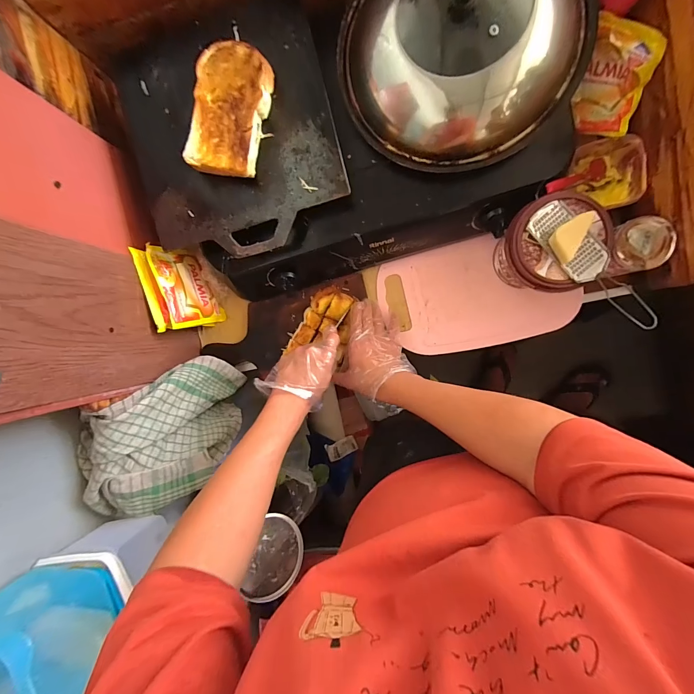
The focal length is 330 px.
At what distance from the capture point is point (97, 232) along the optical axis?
47.1cm

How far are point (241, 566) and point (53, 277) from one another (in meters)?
0.392

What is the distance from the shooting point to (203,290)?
610 millimetres

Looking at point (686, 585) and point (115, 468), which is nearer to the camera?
point (686, 585)

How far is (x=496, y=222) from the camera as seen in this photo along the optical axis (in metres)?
0.507

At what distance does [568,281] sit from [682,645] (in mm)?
408

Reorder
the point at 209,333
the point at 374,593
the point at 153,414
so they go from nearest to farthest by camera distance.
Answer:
the point at 374,593, the point at 153,414, the point at 209,333

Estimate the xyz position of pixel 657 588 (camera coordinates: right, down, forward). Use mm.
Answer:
(157, 122, 167)

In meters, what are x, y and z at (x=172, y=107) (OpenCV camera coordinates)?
(-0.256, -0.351, 0.486)

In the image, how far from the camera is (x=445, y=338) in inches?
23.99

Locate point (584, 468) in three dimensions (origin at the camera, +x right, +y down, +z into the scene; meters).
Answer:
(0.185, 0.094, 0.259)

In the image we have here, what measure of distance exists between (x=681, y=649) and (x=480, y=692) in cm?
9.2

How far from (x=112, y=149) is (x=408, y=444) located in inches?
36.76

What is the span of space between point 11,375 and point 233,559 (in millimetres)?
291

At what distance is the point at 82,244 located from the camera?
1.455 ft

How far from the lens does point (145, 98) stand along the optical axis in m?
0.483

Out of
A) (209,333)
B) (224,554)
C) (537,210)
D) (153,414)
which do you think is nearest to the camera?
(224,554)

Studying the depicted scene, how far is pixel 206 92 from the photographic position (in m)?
0.443

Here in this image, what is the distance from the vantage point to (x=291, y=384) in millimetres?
473

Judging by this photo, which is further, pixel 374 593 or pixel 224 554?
pixel 224 554

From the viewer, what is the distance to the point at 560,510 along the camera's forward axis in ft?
0.904

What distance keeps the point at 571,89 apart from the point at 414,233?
0.871 ft

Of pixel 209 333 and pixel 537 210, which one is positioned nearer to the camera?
pixel 537 210
